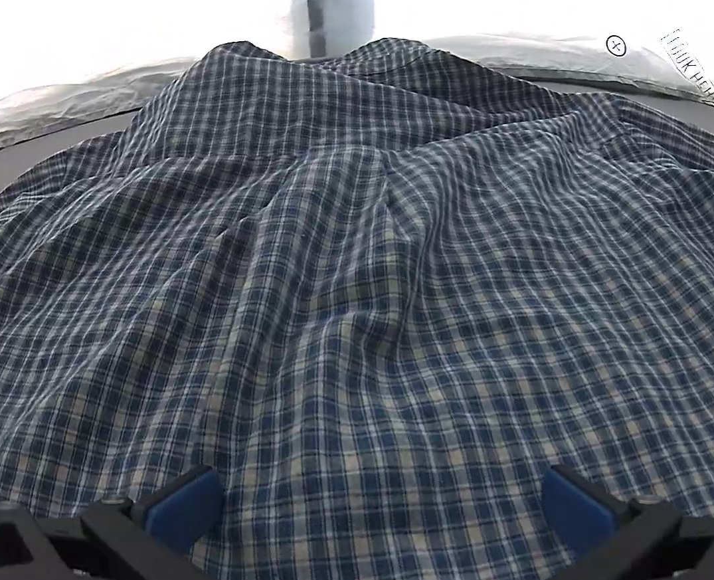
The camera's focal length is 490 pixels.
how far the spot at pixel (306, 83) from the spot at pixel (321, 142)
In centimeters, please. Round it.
6 centimeters
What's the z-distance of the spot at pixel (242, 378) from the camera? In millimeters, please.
I'd say 157 millimeters.
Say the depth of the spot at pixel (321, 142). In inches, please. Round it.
Approximately 12 inches.
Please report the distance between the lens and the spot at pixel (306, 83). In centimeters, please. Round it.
About 32 centimeters from the camera.
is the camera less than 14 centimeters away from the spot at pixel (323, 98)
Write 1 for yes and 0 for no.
0
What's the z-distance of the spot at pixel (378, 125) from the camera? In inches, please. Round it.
About 12 inches.
